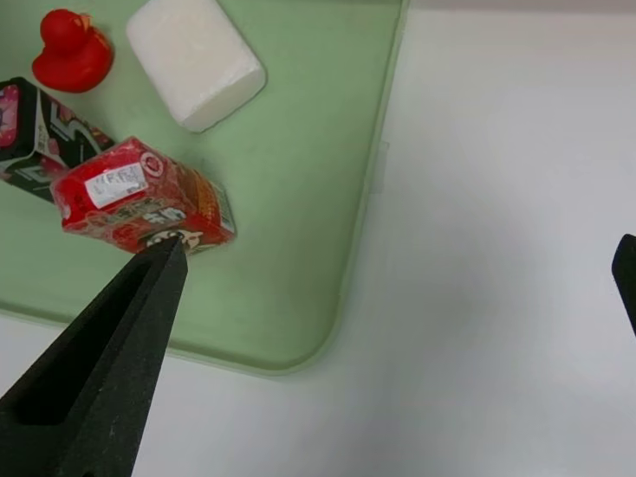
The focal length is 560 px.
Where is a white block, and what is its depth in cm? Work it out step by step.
Position in the image: (200, 63)
Opposite edges: (152, 83), (233, 26)
Span in pixels = √((233 - 152)² + (83 - 26)²) = 99 px
Actual span ≈ 5.8 cm
Depth = focal length · actual span / span in pixels = 560 · 5.8 / 99 = 32.8 cm
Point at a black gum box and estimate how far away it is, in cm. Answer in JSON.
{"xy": [27, 141], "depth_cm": 28.0}
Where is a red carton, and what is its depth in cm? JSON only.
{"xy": [134, 199], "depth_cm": 24.5}
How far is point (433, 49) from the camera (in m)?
0.324
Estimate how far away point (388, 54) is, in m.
0.328
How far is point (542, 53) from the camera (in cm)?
30.9
